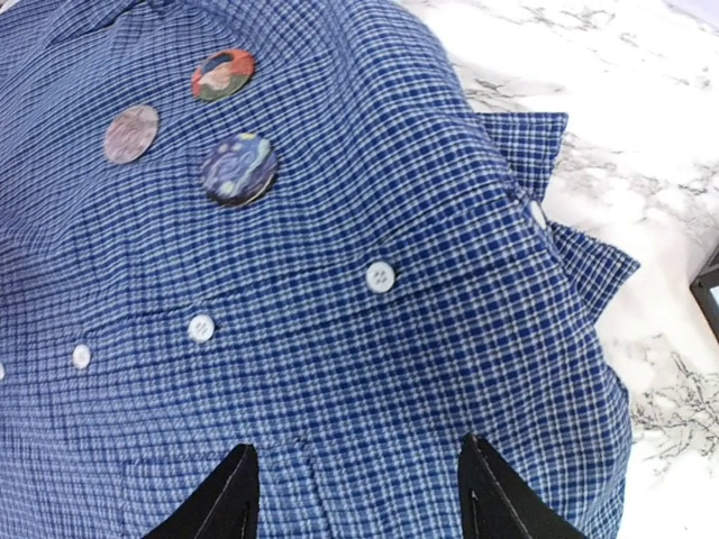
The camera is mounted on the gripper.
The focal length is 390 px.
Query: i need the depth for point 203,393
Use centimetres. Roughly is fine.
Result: The depth is 17 centimetres.
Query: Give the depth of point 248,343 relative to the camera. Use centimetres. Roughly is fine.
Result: 18 centimetres or so.
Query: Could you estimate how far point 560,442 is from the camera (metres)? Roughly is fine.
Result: Its depth is about 0.13 metres.
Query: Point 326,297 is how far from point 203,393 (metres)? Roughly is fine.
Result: Approximately 0.08 metres.
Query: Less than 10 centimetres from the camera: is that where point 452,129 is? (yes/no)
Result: no
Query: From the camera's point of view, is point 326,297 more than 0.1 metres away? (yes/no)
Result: yes
